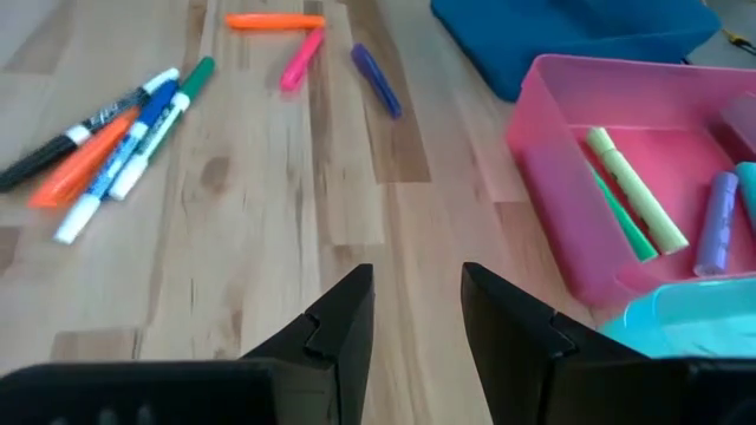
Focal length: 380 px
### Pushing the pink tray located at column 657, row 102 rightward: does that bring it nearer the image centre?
No

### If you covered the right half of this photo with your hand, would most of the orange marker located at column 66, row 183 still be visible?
Yes

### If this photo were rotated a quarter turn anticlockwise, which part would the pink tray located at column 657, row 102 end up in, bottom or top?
Top

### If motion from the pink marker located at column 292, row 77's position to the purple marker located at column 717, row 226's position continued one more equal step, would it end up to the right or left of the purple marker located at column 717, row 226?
Right

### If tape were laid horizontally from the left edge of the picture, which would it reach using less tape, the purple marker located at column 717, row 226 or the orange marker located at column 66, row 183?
The orange marker

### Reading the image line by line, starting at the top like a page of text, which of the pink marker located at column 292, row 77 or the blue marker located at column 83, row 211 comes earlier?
The pink marker

